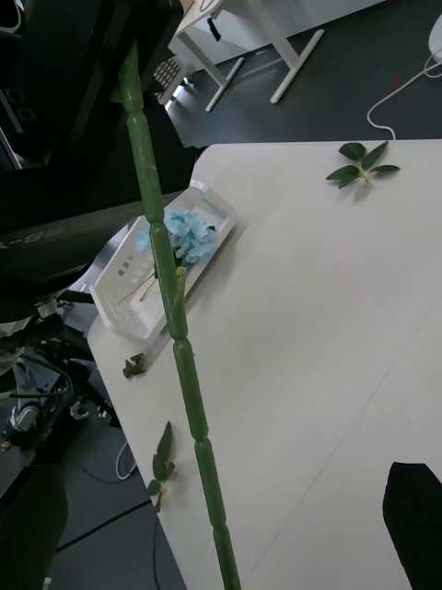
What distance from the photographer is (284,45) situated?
2.46m

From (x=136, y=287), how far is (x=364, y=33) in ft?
7.41

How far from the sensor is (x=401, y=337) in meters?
0.44

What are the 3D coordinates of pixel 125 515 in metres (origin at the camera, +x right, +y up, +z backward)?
(-0.456, -1.104, -1.803)

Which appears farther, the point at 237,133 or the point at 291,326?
the point at 237,133

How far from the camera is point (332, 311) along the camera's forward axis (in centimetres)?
52.5

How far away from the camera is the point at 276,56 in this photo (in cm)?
294.0

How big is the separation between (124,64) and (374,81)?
7.493 ft

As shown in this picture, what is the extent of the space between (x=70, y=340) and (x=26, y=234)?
1.17 m

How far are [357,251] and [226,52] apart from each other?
381.1cm

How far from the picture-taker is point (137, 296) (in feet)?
3.20

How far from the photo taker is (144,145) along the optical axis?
99 mm

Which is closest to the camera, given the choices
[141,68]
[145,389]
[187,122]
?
[141,68]

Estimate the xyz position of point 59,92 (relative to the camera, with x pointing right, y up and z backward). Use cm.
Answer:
(-4.3, 5.6, -9.9)

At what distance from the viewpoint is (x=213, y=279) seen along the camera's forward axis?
78.2cm

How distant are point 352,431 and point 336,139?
1.87 m

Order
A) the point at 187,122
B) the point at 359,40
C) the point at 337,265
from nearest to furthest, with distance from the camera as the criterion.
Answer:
the point at 337,265 → the point at 359,40 → the point at 187,122

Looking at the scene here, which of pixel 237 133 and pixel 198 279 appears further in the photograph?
pixel 237 133

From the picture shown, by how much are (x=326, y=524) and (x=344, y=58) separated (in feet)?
8.46

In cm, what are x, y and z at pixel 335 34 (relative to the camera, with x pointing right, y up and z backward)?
(80.5, 176.7, -241.6)

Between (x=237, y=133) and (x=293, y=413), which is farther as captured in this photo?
(x=237, y=133)

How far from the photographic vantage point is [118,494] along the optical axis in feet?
6.26

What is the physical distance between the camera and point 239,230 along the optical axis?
2.612ft
